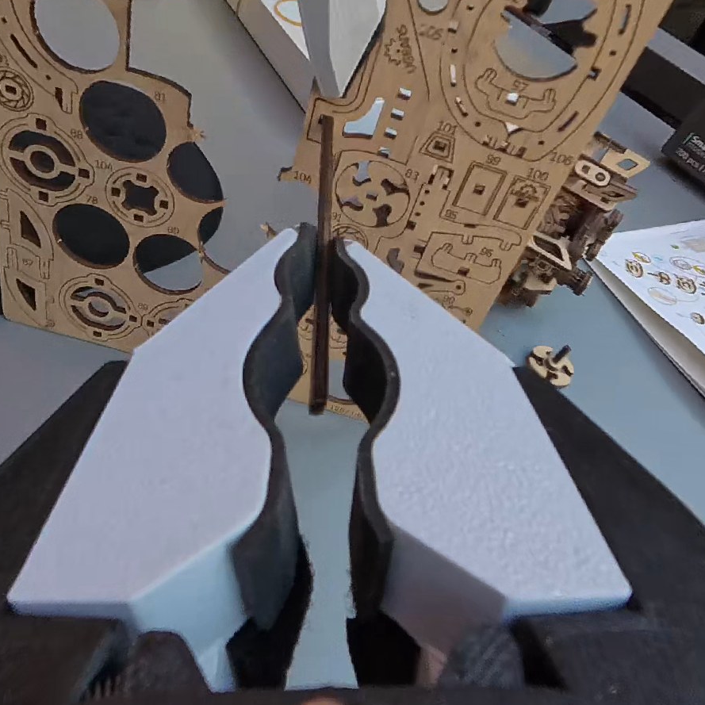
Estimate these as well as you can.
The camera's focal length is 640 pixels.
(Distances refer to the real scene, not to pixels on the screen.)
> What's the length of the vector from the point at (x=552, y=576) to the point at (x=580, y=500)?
0.4 in
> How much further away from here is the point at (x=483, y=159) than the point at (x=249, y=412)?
3.1 in
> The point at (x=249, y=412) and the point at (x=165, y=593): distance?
1.1 in
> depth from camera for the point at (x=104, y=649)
2.5 in
